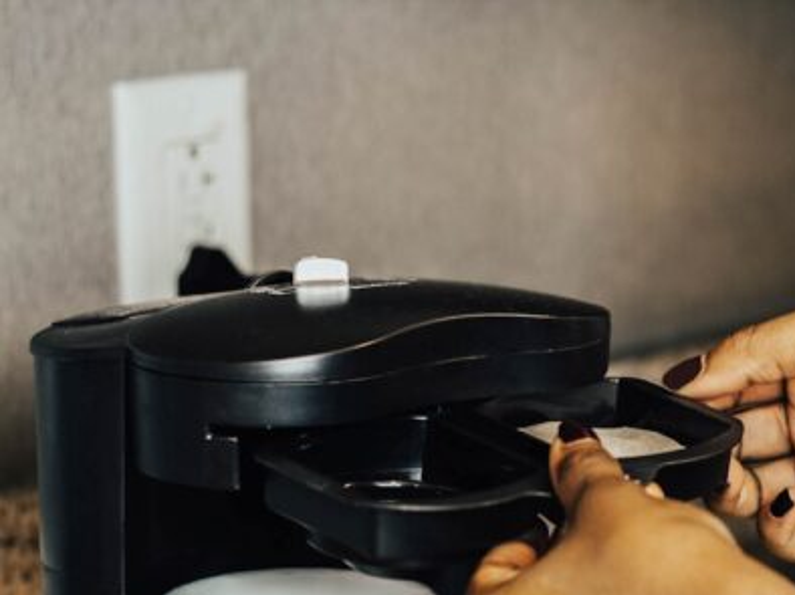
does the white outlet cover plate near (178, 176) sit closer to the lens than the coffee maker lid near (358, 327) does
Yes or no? no
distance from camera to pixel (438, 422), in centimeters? 109.3 cm from the camera.
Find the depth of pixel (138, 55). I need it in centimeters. Approximately 133.9 cm.
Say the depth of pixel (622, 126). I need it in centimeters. About 161.1 cm from the camera.
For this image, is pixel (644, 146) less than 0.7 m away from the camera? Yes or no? no
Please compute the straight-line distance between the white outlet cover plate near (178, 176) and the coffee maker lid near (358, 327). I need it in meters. It comes to 0.350 m.
